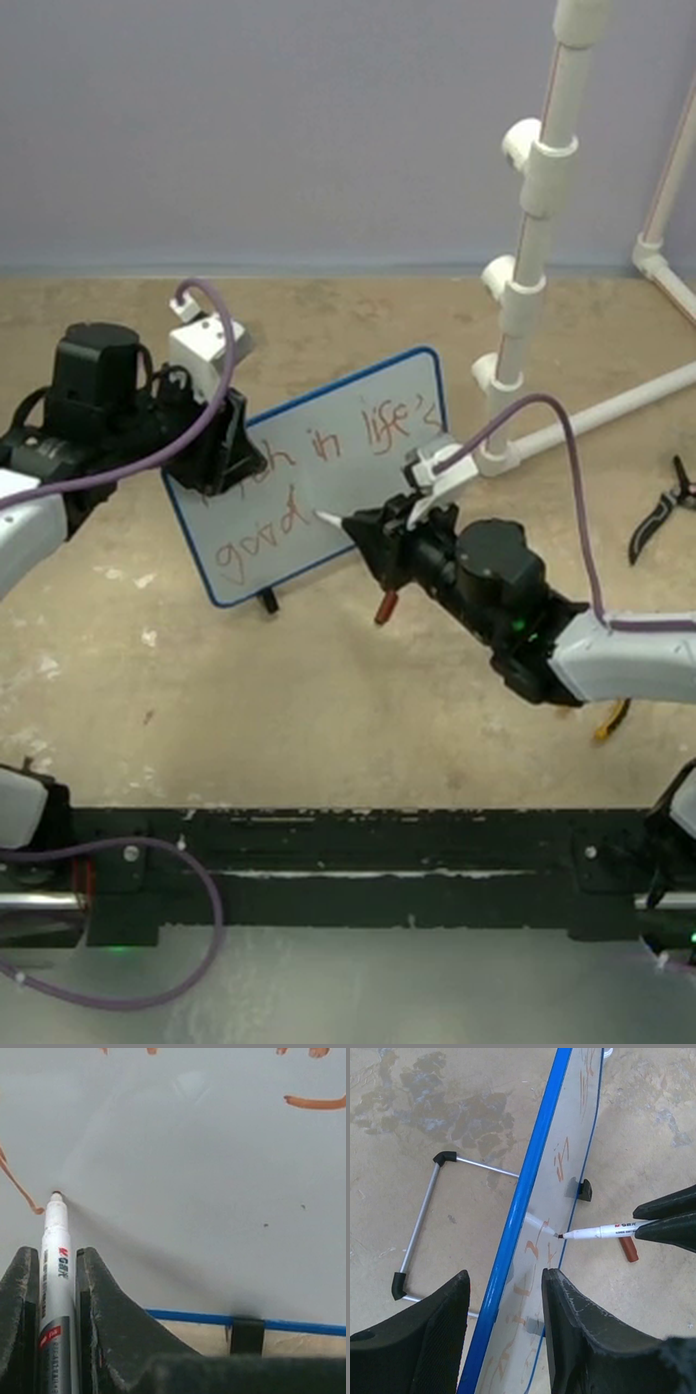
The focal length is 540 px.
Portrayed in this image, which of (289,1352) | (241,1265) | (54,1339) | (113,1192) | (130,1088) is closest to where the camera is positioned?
(54,1339)

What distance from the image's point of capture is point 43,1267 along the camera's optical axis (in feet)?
0.476

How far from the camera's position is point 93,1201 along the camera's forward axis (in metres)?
0.206

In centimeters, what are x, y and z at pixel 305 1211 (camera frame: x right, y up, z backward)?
(4.5, 0.3, -20.1)

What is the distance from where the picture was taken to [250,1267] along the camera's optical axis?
0.734 feet

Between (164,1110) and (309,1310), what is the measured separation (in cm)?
11.3

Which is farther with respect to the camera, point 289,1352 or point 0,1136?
point 289,1352

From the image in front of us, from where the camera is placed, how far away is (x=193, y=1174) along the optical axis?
193mm

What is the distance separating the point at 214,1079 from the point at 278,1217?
2.41 inches

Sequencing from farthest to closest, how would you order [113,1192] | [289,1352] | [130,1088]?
1. [289,1352]
2. [113,1192]
3. [130,1088]

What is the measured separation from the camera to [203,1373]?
0.041 metres

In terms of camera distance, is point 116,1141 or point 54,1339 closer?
point 54,1339

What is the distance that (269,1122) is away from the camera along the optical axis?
0.177 meters

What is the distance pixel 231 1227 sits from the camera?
0.687 ft

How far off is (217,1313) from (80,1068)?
0.129 m

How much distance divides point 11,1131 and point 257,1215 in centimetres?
9.4

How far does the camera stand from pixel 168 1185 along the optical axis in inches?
7.78

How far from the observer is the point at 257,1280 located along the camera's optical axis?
0.752ft

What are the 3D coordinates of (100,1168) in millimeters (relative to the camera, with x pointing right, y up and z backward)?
(-27, 19, -194)

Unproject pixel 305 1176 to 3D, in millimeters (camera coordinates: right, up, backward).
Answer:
(43, 15, -191)

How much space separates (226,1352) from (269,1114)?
12.7 cm

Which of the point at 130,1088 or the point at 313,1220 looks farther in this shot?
the point at 313,1220

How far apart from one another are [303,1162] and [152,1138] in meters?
0.050
